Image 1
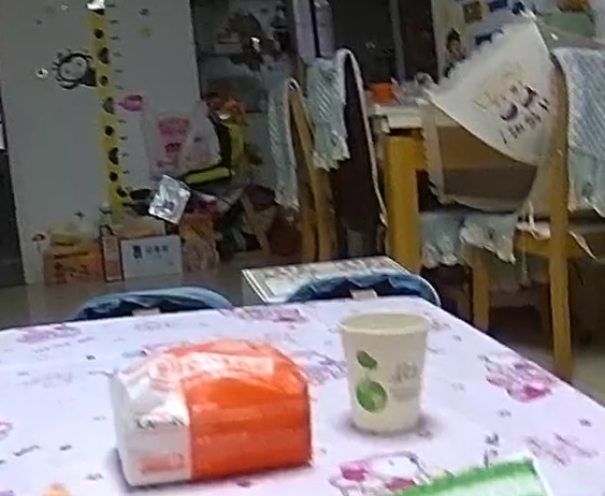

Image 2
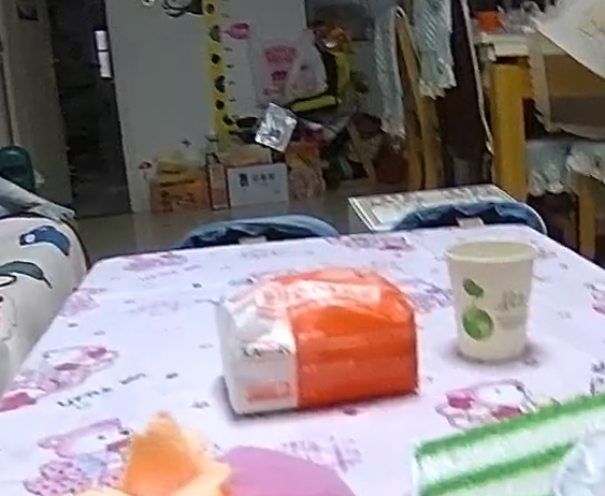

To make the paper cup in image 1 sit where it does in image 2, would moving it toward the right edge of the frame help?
Yes
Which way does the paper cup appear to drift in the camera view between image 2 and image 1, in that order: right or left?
Left
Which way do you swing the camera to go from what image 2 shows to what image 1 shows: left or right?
Right
